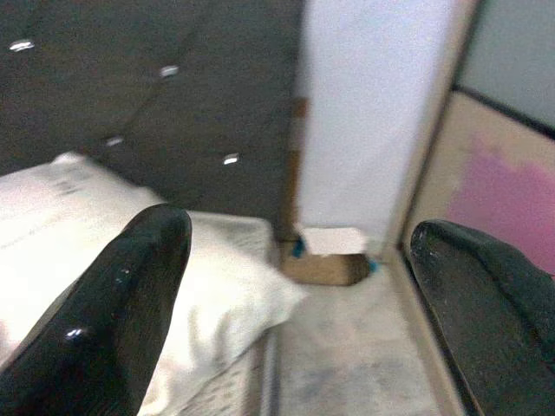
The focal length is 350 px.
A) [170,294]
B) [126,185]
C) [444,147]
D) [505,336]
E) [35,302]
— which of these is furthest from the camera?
[444,147]

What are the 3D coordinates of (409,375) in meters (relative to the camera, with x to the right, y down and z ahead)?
(0.365, 0.471, 0.985)

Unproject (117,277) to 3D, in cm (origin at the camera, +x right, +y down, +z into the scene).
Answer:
(-3.0, 1.3, 6.4)

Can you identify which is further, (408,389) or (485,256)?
(408,389)

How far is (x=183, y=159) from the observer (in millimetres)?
854

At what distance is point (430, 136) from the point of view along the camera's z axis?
116.2cm

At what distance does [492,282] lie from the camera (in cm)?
6.8

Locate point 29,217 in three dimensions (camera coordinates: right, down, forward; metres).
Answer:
(-0.416, 0.017, 0.585)

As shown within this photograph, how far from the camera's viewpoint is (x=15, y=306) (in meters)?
0.469

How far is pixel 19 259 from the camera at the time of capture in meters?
0.516

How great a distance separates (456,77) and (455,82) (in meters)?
0.015

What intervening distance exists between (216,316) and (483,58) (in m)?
0.945

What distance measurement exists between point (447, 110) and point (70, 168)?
1.048m

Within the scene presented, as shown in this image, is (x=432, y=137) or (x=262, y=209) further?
(x=432, y=137)

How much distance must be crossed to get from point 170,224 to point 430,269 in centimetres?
6.9

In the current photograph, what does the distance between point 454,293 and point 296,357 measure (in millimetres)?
997

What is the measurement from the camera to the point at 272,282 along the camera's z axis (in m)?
0.585

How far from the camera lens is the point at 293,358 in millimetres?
992

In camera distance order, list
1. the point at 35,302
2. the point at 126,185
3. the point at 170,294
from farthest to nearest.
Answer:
the point at 126,185, the point at 35,302, the point at 170,294

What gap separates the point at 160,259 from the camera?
0.077m

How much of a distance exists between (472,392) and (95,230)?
1.945 feet

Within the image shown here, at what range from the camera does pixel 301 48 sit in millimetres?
758

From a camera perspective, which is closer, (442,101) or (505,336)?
(505,336)
